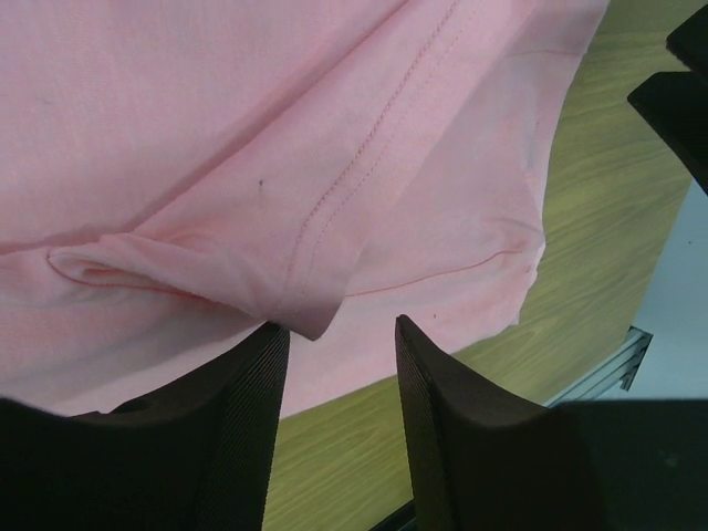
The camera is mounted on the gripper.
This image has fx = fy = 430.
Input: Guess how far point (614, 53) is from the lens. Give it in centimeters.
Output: The estimated depth of point (614, 53) from the camera is 23.1 centimetres.
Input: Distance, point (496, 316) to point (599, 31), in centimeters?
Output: The Euclidean distance from point (496, 316) to point (599, 31) measures 15.6 centimetres.
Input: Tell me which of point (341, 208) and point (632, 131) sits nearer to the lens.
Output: For point (341, 208) versus point (632, 131), closer to the camera is point (341, 208).
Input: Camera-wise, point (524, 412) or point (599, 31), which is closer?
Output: Of point (524, 412) and point (599, 31), the shallower in depth is point (524, 412).
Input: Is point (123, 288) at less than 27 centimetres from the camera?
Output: Yes.
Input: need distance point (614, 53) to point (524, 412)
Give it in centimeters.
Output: In the real scene, point (614, 53) and point (524, 412) are separated by 24.2 centimetres, point to point.
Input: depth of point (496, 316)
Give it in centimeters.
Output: Along the camera's viewing axis, point (496, 316) is 25.0 centimetres out.
